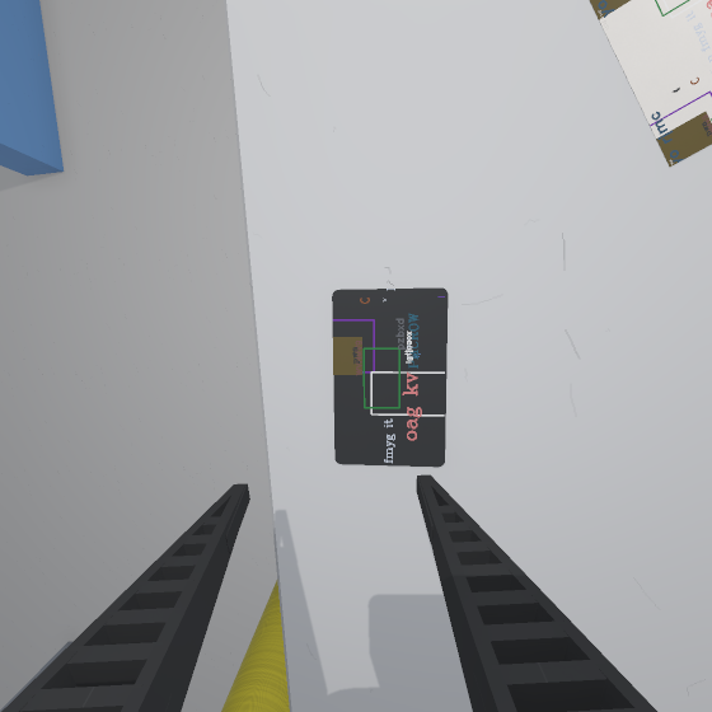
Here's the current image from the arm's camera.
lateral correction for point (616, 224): Right
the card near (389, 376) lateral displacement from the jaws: 3 centimetres to the right
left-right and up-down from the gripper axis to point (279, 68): 2 centimetres to the left / 17 centimetres up
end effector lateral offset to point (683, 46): 14 centimetres to the right
